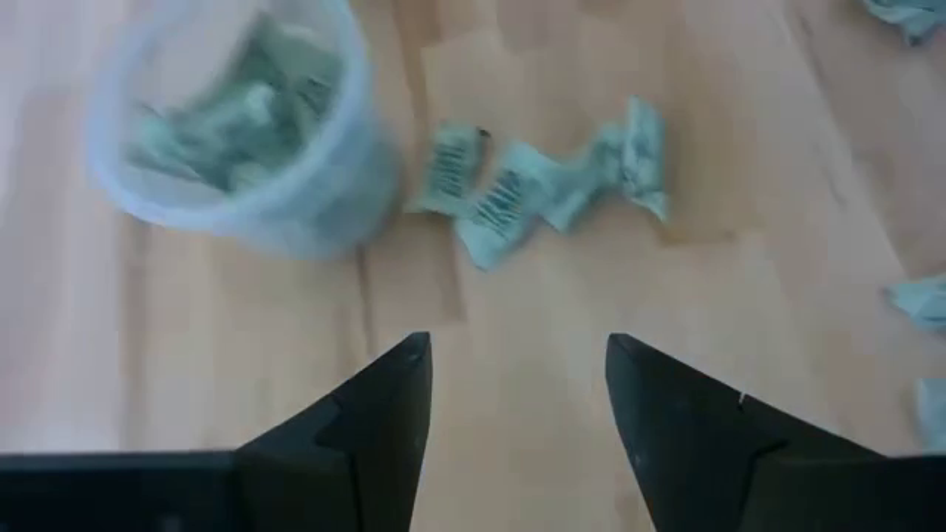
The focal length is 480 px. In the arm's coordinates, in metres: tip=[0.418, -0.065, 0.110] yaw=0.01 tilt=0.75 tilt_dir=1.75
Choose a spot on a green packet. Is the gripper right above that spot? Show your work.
Green packet: at (458, 152)
Where the gripper would land: (541, 407)
Offset right in the image ≈ -0.033 m
Offset up in the image ≈ 0.118 m
Image right, in the arm's axes = (cos(yaw), sin(yaw)) = (cos(0.01), sin(0.01)) = (1.000, 0.010)
Image up, in the arm's axes = (-sin(yaw), cos(yaw)) = (-0.010, 1.000)
Move = offset right × image right + offset up × image up = -0.033 × (1.000, 0.010) + 0.118 × (-0.010, 1.000) = (-0.034, 0.118) m
Goal = tip + move = (0.418, -0.065) + (-0.034, 0.118) = (0.384, 0.053) m
Distance to move = √((-0.034)² + 0.118²) = 0.123 m
Lined up (within 0.02 m)? 0.123 ≥ 0.02, so no
